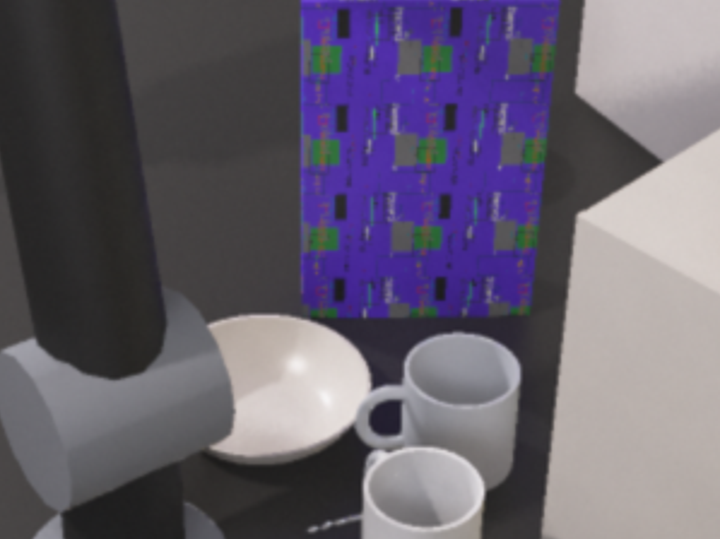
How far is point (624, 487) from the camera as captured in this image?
3.931 ft

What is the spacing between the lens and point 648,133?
1703 millimetres

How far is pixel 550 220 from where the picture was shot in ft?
5.322

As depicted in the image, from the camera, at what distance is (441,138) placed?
4.592ft

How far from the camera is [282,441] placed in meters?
1.375

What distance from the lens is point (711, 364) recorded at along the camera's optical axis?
109.0 centimetres

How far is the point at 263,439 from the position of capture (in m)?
1.377

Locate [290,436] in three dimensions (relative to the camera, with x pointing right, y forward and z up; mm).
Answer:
(-53, 1380, -128)

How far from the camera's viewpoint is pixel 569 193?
5.434ft

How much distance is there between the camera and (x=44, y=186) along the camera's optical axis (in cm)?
103.1
